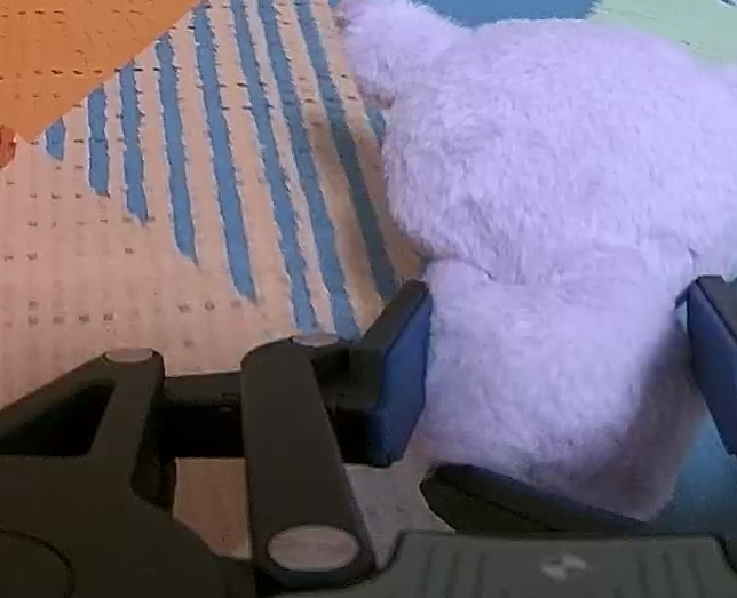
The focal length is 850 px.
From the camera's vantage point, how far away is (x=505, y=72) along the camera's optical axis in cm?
14.9

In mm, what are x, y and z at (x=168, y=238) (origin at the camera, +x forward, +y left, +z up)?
(224, 53, 14)

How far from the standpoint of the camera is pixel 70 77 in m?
0.252

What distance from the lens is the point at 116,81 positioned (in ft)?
0.832

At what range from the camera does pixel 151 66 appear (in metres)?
0.259

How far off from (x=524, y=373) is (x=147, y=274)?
0.396 feet

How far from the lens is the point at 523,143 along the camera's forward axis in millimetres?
142

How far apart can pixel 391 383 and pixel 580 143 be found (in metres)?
0.057

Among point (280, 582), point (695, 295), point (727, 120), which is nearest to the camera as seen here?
point (280, 582)

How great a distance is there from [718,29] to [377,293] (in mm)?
199

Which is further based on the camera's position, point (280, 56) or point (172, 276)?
point (280, 56)

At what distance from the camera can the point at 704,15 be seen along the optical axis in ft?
1.054

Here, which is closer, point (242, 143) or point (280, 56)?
point (242, 143)

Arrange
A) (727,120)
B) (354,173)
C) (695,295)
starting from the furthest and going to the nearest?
(354,173)
(727,120)
(695,295)

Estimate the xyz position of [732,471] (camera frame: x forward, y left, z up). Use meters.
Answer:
(0.201, -0.089, -0.047)

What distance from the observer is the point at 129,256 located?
0.721 feet

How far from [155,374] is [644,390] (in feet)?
0.242

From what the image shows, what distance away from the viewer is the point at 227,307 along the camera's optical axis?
21.6 centimetres

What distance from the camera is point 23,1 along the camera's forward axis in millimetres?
266

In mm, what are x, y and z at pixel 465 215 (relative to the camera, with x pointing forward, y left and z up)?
(145, -16, 14)

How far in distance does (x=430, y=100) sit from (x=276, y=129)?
107mm

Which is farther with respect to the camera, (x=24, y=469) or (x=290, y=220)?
(x=290, y=220)

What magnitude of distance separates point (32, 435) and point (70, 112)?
7.07 inches
